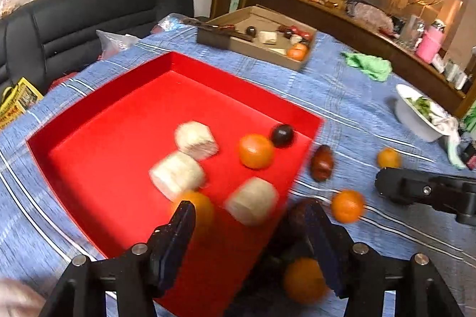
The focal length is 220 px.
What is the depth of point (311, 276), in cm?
12.6
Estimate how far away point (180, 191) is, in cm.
15.5
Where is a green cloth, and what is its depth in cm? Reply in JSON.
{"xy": [367, 65], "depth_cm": 49.3}
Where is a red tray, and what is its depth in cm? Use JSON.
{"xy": [108, 121], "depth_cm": 21.5}
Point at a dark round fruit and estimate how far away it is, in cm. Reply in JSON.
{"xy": [282, 135], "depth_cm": 23.1}
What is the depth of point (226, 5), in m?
1.257
